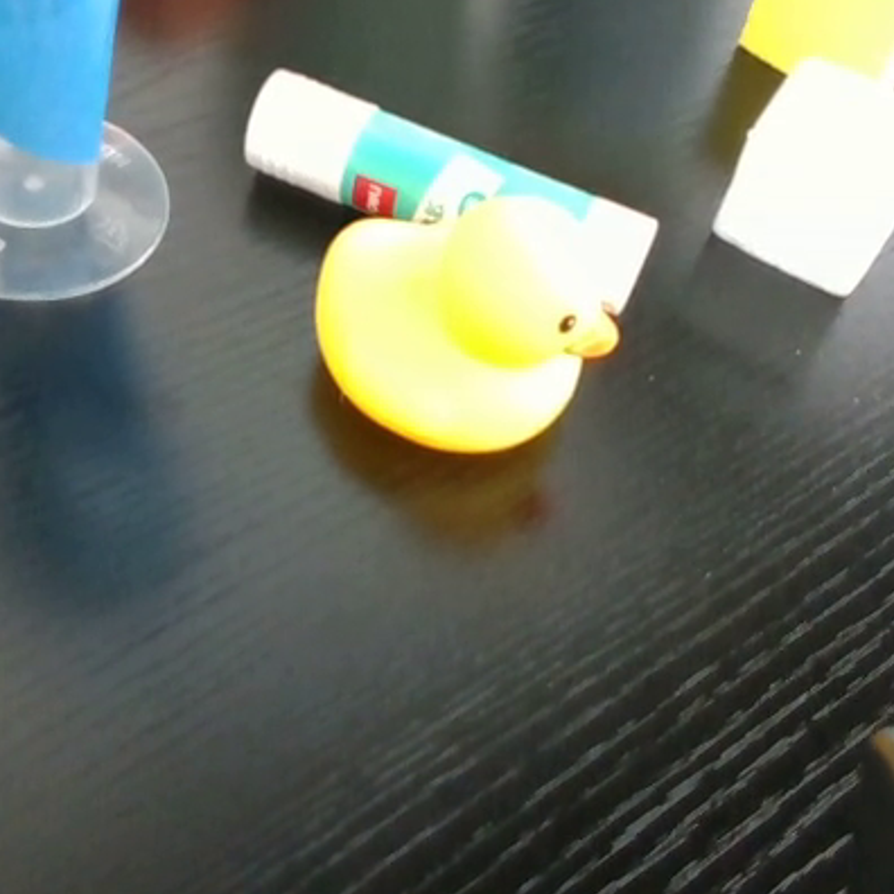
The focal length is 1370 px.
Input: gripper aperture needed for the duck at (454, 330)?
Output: roughly 5.3 centimetres
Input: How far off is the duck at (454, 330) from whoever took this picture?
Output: roughly 24.1 centimetres
